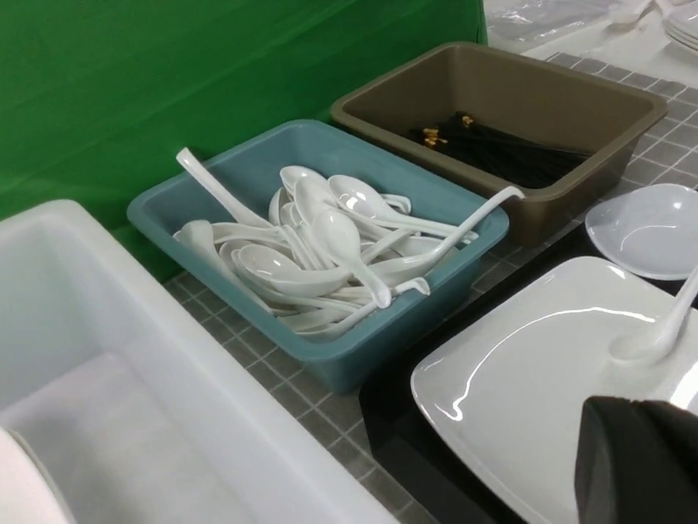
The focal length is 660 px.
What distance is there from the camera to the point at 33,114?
56.4cm

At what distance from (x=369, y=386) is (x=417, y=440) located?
0.204 feet

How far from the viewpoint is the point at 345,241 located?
23.07 inches

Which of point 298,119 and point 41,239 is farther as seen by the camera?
point 298,119

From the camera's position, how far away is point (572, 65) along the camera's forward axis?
0.945 meters

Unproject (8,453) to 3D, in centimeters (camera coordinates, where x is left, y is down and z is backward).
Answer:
(24.0, 13.5, -47.9)

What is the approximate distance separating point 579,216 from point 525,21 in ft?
1.761

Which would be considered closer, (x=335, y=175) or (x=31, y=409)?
(x=31, y=409)

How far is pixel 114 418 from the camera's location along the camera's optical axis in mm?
557

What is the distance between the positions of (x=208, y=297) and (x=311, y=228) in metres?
0.134

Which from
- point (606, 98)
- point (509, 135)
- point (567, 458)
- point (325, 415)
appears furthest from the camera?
point (509, 135)

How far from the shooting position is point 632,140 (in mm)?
621

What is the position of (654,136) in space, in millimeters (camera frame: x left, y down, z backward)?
(-367, -151, -775)

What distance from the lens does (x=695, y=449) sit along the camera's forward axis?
0.091 metres

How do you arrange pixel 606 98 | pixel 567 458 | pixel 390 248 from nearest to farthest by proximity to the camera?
pixel 567 458, pixel 390 248, pixel 606 98

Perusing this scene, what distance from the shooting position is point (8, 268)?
1.769 feet

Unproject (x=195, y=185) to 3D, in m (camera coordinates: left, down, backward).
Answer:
(0.152, -0.075, -0.665)

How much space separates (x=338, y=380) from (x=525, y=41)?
28.98 inches

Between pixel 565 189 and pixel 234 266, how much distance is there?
0.301 m

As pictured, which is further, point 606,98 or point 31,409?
point 606,98

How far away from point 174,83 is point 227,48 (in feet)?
0.209

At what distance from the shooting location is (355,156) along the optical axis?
67.9 centimetres

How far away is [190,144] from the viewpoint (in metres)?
0.667
